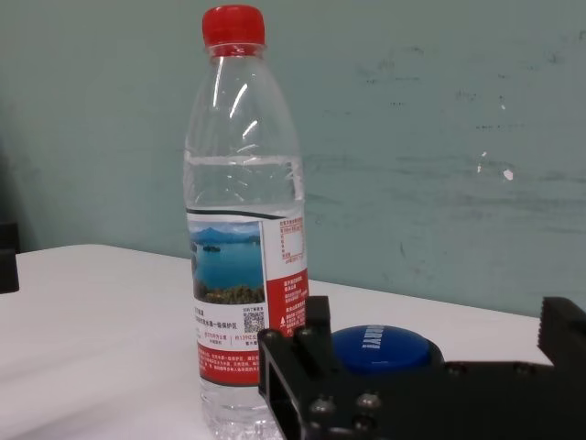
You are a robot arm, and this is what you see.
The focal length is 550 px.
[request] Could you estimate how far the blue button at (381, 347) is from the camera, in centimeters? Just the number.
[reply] 32.3
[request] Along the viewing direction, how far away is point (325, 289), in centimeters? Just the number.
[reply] 60.8
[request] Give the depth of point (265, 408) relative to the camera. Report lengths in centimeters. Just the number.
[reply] 28.1
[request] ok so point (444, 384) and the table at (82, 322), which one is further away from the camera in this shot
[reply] table at (82, 322)
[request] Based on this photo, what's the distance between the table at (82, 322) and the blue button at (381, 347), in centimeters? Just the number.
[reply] 32.6
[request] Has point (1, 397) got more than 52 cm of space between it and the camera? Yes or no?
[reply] No
